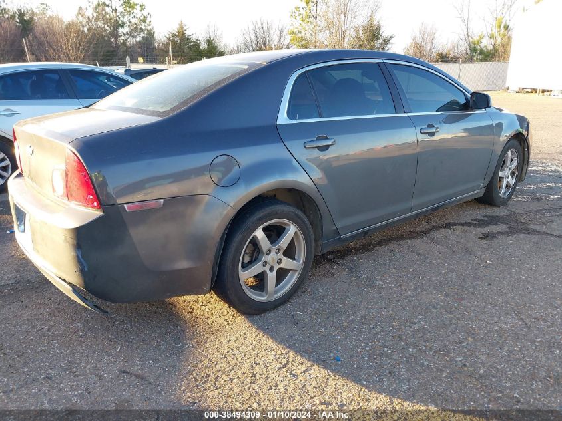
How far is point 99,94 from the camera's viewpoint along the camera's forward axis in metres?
6.55

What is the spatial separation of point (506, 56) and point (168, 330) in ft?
160

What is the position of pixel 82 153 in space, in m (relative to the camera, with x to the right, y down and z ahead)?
(-0.98, -0.28, 2.20)

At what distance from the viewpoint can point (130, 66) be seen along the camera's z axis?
21.8 meters

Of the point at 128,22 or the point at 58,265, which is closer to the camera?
the point at 58,265

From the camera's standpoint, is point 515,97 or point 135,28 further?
point 135,28

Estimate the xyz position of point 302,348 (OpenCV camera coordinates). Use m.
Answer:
(0.12, 0.80, 2.58)

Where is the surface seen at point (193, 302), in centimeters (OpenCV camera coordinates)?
(-60, 63, 307)

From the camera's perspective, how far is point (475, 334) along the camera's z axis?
2.68m

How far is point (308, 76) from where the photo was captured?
10.2ft

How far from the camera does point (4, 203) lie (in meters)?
5.29

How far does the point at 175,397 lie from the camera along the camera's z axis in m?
2.20

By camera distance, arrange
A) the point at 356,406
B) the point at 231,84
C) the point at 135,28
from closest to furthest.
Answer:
the point at 356,406
the point at 231,84
the point at 135,28

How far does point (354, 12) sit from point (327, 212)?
24010 mm

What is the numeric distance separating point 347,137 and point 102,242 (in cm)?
175

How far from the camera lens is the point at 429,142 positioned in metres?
3.73

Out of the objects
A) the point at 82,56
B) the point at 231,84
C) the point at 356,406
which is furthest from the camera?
the point at 82,56

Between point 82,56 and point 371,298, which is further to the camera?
point 82,56

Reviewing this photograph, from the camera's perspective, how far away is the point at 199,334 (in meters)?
2.72

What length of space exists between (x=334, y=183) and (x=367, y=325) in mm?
963

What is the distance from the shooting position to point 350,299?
3.10 meters

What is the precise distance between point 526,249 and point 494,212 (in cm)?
105

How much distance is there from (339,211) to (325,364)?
1149 millimetres
